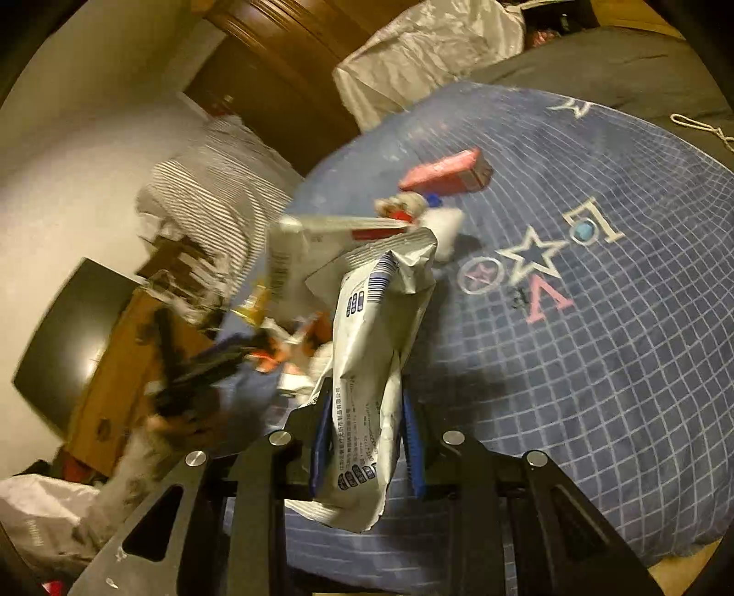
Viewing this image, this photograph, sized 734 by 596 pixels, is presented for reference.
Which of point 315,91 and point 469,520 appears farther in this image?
point 315,91

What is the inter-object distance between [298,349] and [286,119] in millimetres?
2734

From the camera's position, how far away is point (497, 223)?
25.3cm

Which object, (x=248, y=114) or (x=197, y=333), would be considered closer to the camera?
(x=197, y=333)

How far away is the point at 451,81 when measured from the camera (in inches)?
40.58

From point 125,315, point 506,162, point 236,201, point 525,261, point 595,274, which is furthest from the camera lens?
point 236,201

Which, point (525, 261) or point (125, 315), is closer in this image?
point (525, 261)

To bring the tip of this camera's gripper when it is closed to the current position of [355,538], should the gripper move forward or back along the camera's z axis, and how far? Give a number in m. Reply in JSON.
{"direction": "forward", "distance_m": 0.029}

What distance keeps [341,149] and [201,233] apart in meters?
0.910

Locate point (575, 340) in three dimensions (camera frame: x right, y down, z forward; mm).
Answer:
(134, 17, 143)

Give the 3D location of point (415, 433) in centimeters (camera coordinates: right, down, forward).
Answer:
(1.6, 3.7, 8.2)

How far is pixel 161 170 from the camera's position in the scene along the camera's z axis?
1247 mm

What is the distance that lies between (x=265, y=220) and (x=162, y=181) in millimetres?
754

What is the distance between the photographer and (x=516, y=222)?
23.7 centimetres

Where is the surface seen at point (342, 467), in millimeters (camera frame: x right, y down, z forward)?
(-8, 55, 91)

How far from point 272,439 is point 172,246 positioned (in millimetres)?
1901

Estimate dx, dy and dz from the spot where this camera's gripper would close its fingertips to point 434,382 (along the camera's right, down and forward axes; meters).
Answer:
(0.050, 0.014, 0.071)

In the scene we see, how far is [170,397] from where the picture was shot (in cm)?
23.0

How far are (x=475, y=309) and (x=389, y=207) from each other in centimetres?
18.5

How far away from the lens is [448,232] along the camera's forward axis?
25.2 cm

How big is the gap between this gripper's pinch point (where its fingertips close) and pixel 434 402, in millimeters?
82

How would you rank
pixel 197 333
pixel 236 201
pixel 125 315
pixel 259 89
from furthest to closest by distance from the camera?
pixel 259 89 → pixel 236 201 → pixel 197 333 → pixel 125 315

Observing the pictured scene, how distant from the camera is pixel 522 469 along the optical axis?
0.062m

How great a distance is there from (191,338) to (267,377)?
966 millimetres

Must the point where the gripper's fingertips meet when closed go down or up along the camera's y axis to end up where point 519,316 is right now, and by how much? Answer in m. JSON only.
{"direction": "up", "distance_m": 0.035}

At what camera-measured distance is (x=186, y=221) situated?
1367 millimetres

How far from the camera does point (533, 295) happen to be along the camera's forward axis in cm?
18.3
